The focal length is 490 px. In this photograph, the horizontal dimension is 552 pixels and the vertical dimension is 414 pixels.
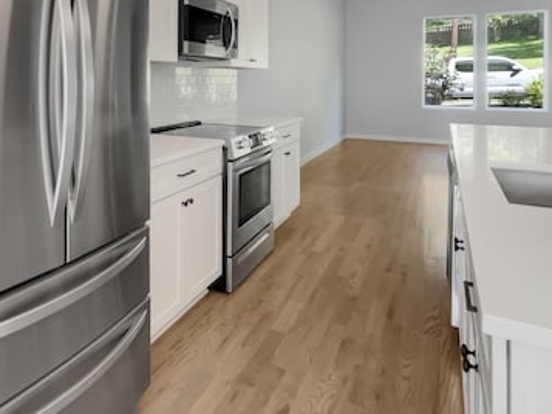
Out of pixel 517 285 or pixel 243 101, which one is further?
pixel 243 101

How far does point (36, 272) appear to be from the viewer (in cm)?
123

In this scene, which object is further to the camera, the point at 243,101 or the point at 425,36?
the point at 425,36

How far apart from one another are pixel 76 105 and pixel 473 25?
369 inches

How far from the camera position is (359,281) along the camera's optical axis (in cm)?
321

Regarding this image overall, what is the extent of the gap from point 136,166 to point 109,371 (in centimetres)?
69

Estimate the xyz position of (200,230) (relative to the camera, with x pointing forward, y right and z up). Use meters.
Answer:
(2.55, -0.41, -0.12)

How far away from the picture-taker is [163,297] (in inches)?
87.7

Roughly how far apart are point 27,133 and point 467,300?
115 centimetres

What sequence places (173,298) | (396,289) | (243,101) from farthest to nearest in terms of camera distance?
(243,101)
(396,289)
(173,298)

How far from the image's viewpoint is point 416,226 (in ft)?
14.5

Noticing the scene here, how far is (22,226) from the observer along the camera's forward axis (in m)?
1.17

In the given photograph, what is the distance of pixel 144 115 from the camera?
166 cm

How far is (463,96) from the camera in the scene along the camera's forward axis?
31.2 ft

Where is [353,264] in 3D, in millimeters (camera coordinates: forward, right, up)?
(3487, 498, -382)

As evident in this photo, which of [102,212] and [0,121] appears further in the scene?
[102,212]

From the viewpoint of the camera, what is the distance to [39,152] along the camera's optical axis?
1189 mm

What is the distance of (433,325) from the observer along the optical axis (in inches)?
106

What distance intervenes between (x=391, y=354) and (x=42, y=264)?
67.0 inches

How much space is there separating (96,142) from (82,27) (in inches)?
13.4

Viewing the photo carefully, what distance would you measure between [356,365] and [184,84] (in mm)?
2327

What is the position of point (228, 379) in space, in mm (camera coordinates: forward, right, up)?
(2117, -217, -721)

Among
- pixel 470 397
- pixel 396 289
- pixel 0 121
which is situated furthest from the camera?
pixel 396 289
